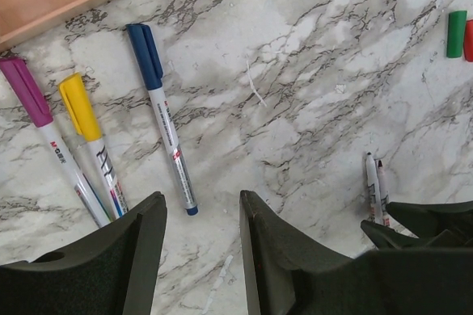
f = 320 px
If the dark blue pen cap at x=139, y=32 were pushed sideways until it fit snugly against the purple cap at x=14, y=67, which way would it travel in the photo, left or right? Left
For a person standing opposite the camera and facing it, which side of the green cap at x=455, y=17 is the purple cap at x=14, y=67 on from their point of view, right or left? Right
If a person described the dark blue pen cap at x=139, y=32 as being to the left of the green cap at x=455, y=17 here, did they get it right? Yes
